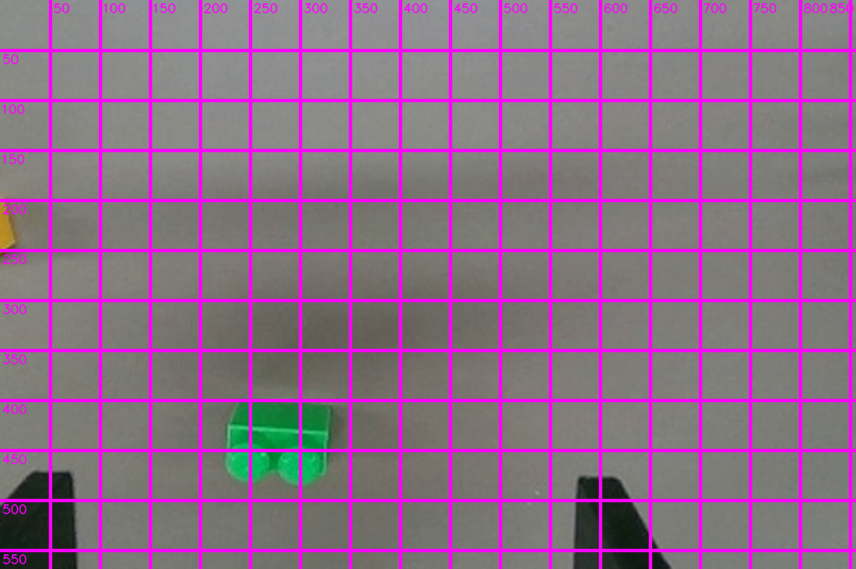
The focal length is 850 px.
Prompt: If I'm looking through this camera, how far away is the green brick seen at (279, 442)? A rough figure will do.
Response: around 21 inches

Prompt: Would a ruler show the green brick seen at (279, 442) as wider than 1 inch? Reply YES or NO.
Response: YES

